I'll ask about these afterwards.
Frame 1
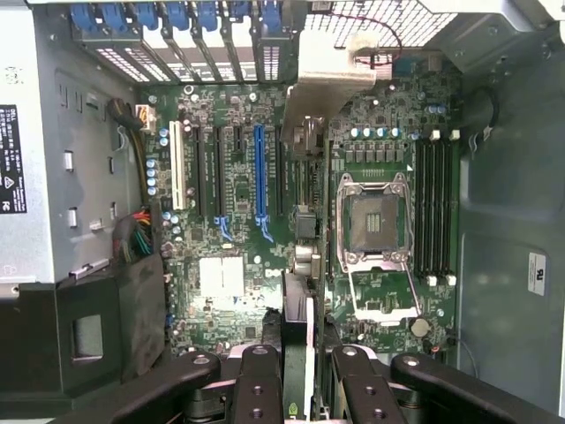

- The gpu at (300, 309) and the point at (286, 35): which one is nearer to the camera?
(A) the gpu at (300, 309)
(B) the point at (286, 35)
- (A) the gpu at (300, 309)
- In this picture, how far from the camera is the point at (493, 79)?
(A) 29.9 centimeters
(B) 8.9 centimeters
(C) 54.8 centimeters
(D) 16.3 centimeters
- (A) 29.9 centimeters
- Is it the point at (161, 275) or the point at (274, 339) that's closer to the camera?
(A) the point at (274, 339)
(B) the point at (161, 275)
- (A) the point at (274, 339)
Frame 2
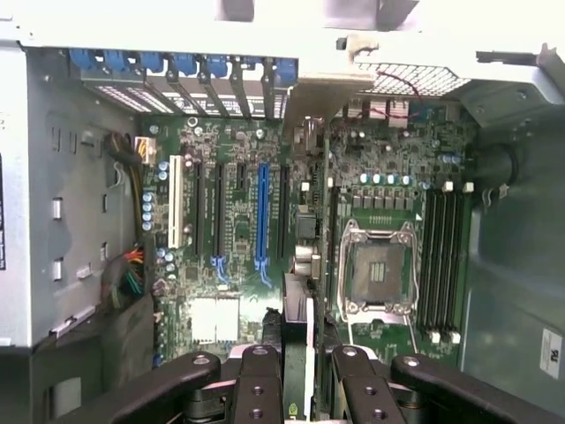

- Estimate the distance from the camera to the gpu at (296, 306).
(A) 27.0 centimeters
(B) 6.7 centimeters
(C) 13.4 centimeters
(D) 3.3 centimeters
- (C) 13.4 centimeters
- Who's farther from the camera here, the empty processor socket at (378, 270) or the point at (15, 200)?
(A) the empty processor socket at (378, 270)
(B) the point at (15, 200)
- (A) the empty processor socket at (378, 270)
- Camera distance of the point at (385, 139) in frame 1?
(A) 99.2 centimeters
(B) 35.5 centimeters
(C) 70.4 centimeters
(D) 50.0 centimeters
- (B) 35.5 centimeters
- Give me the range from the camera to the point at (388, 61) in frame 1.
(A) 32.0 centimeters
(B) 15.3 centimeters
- (A) 32.0 centimeters
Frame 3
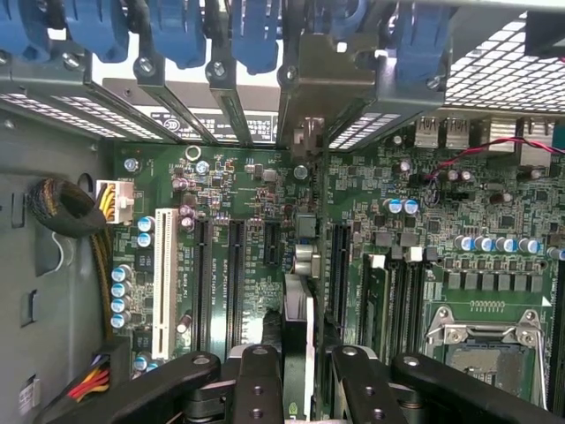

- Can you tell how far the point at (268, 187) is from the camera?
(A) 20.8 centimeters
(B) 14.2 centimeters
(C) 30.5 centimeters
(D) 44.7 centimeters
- (A) 20.8 centimeters
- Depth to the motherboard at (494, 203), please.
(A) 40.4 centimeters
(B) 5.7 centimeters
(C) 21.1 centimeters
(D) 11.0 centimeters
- (C) 21.1 centimeters
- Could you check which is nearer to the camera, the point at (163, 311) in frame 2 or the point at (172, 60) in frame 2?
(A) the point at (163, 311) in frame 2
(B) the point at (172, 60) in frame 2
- (B) the point at (172, 60) in frame 2
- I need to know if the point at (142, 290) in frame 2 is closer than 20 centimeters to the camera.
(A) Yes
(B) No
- (B) No
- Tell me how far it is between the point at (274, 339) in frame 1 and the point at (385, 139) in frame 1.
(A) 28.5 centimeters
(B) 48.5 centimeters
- (A) 28.5 centimeters
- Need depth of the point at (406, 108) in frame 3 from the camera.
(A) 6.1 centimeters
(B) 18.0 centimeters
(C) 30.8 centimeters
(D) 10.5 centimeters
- (D) 10.5 centimeters
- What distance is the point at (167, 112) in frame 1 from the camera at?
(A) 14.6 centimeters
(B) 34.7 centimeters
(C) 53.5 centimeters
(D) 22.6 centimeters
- (B) 34.7 centimeters
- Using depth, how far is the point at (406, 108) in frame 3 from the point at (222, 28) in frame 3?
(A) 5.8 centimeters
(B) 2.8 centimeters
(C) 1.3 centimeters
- (A) 5.8 centimeters
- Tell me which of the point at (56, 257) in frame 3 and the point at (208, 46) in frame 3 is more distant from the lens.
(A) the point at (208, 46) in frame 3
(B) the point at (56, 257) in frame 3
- (B) the point at (56, 257) in frame 3
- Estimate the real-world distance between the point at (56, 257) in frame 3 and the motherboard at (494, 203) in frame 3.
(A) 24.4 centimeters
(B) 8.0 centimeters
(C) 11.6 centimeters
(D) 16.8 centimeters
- (A) 24.4 centimeters
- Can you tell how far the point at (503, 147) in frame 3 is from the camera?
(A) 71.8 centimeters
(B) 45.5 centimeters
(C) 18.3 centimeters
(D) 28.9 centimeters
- (C) 18.3 centimeters
